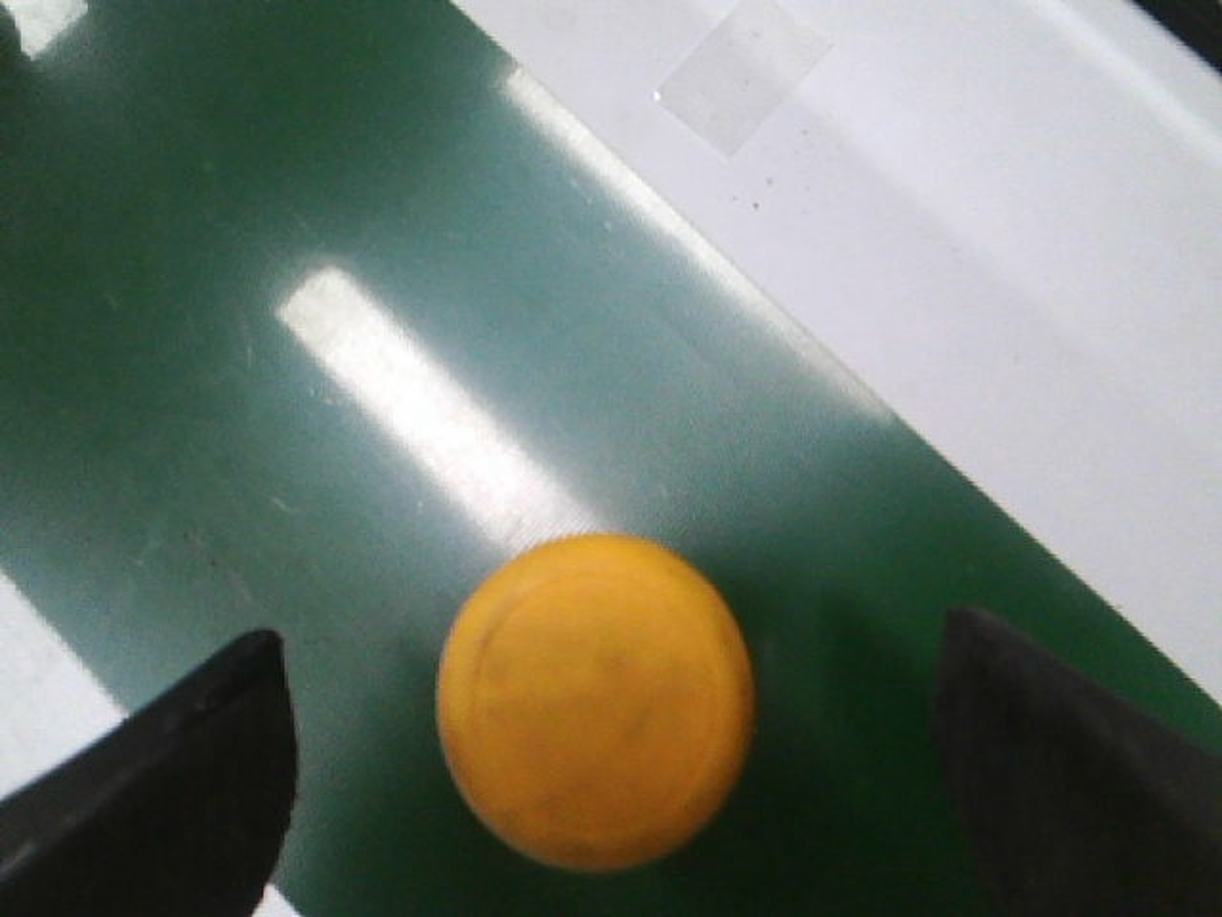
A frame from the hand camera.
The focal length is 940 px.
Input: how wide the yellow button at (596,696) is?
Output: 1.7in
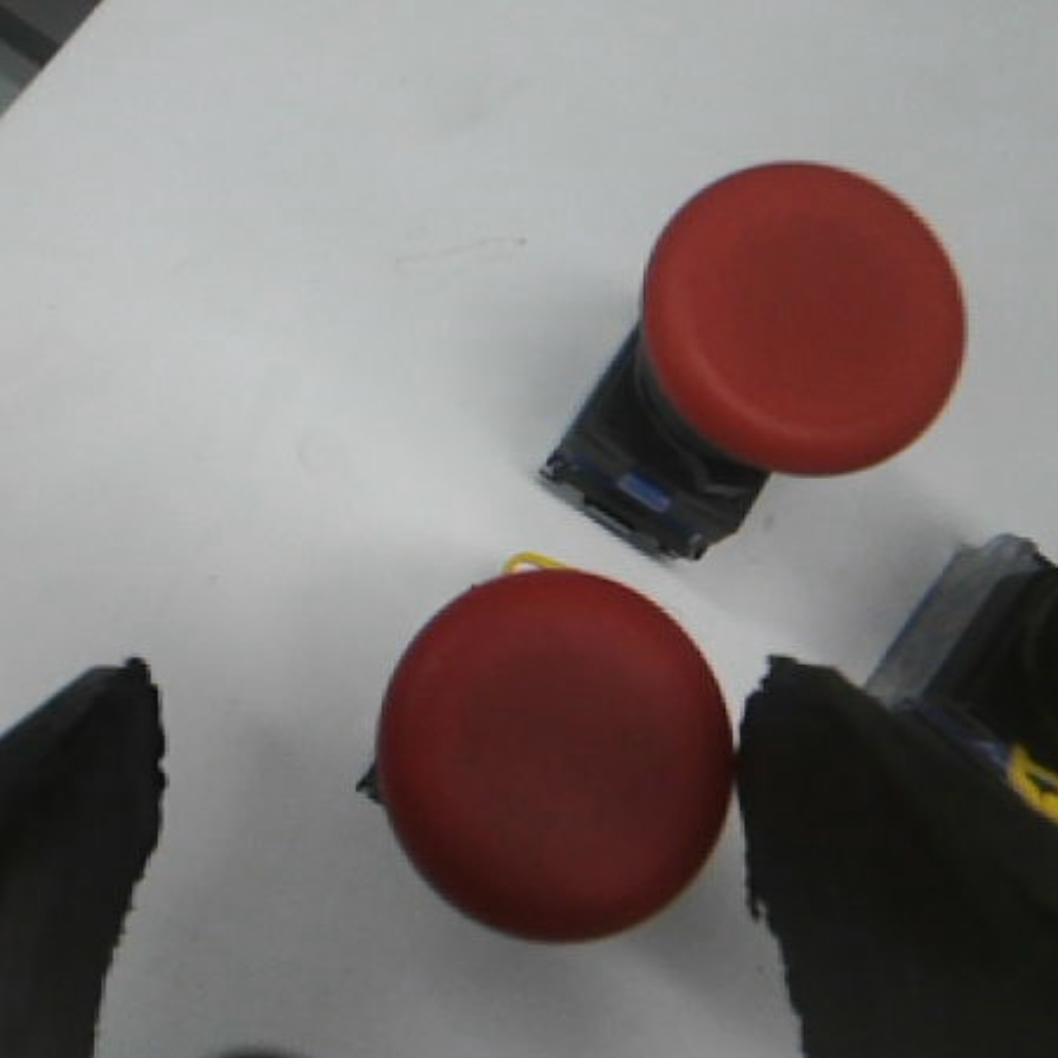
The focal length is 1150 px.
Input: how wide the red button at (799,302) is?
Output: 1.5in
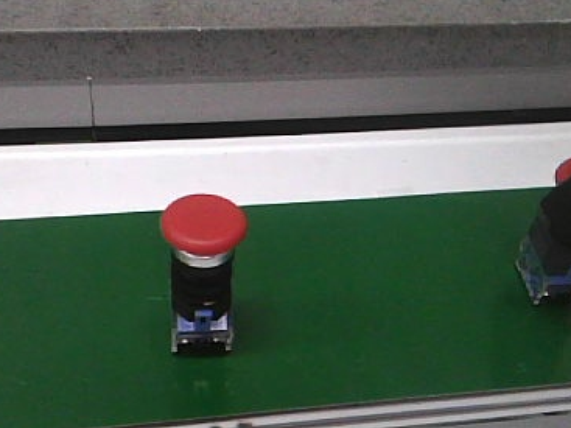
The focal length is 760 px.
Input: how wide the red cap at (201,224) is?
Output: 1.3in
